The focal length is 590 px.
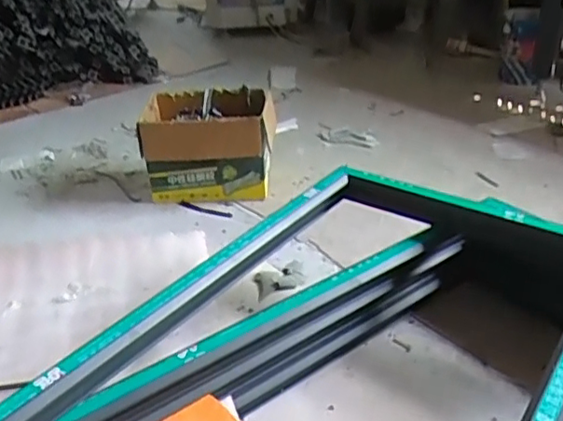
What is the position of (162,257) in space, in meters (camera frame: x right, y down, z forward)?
(-0.278, 0.110, 1.389)

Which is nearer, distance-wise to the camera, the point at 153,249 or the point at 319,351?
the point at 319,351

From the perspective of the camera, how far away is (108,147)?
2027 millimetres

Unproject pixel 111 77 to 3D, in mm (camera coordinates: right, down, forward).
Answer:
(-729, -570, 2547)

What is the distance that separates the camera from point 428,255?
107.3 centimetres

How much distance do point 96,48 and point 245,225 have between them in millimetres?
1303

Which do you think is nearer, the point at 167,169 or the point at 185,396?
the point at 185,396

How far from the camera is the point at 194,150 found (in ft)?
5.15

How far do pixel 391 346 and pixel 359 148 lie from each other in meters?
0.94

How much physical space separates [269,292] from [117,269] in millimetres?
357

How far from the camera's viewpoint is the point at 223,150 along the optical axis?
5.103 feet

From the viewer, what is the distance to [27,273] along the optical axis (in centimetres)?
137.5

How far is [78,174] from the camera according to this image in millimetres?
1846

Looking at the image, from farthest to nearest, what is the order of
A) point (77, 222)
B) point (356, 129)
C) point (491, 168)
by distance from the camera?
point (356, 129), point (491, 168), point (77, 222)

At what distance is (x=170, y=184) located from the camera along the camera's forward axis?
5.368 ft

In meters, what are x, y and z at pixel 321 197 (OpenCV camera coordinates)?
(0.074, -0.024, 1.110)

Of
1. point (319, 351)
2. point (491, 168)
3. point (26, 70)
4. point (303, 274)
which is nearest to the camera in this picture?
point (319, 351)

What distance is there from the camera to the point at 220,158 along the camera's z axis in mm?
1580

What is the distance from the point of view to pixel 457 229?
3.430ft

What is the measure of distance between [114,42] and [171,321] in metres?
1.93

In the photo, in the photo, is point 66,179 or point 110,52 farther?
point 110,52

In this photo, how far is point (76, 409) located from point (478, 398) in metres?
0.65

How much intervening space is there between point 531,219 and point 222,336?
0.54 metres
